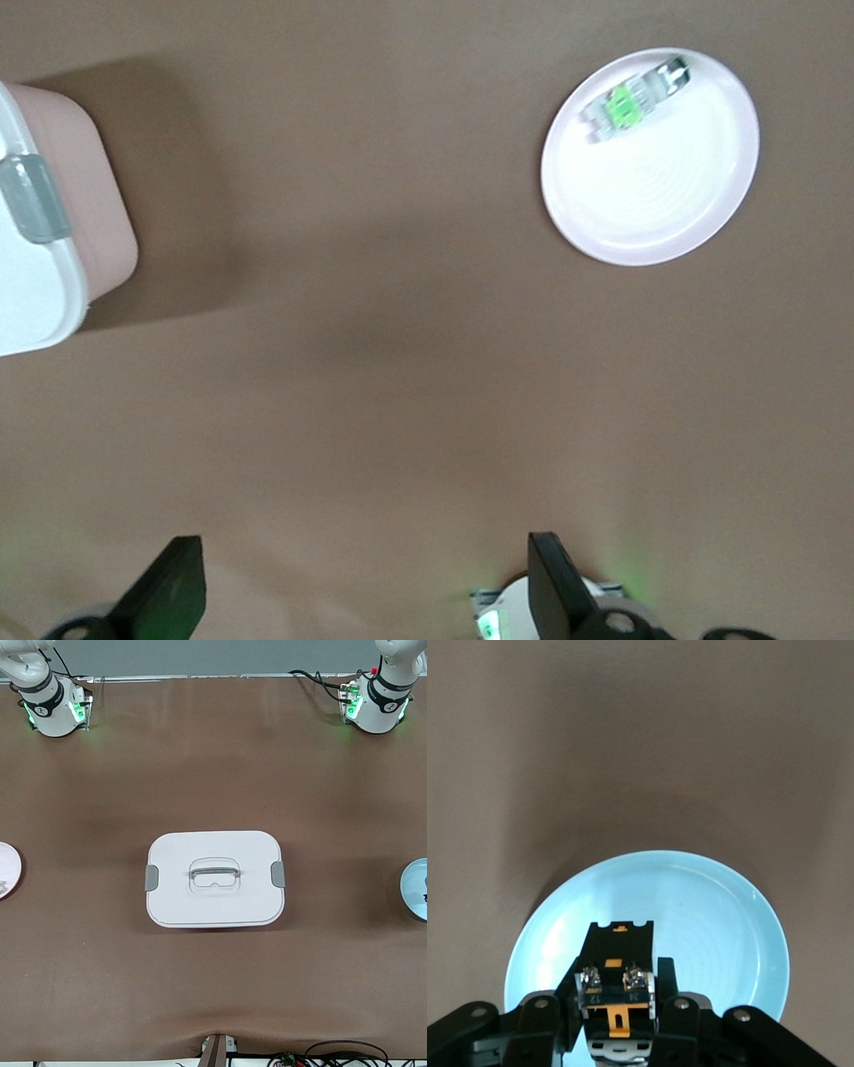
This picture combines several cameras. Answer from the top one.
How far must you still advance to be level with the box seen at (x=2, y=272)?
30.1 cm

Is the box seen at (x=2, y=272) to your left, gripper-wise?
yep

